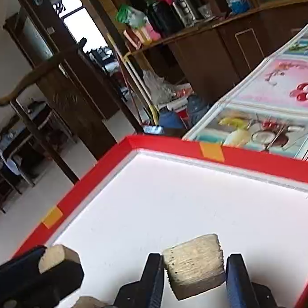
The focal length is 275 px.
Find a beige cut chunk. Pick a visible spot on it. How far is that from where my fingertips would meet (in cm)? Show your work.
Where the fingertips would meet: pixel (195, 269), depth ≈ 12.9 cm
Beige cut chunk: pixel (194, 265), depth ≈ 11.4 cm
Forward = object depth - fingertip depth = 11.4 - 12.9 = -1.5 cm
Right of the fingertips ≈ 0.0 cm
Down from the fingertips ≈ -0.6 cm
Straight-line distance = sqrt(forward^2 + right^2 + down^2) = sqrt((-1.5)^2 + 0.0^2 + (-0.6)^2) = 1.6 cm
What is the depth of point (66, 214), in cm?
29.0
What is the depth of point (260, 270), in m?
0.163
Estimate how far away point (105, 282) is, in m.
0.208
